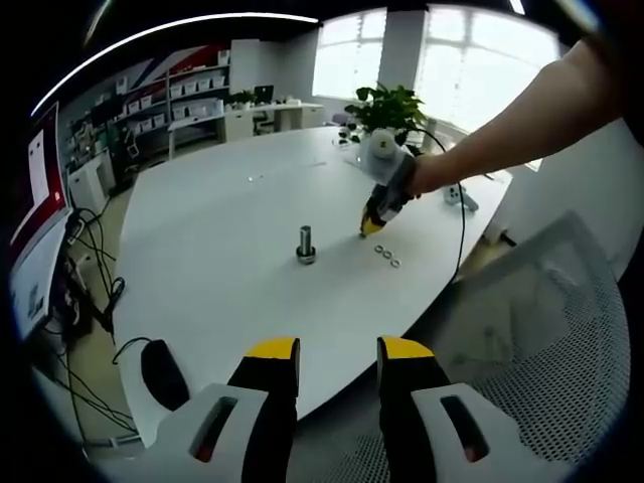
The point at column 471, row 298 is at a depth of 0.306 m.
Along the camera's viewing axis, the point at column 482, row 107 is 1.664 m out.
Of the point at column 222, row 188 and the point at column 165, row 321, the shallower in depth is the point at column 165, row 321.
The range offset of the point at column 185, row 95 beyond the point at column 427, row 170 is 2.973 m.
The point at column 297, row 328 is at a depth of 0.281 m.
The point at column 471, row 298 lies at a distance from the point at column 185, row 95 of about 6.191 m.
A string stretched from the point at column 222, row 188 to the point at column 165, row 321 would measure 0.438 m.
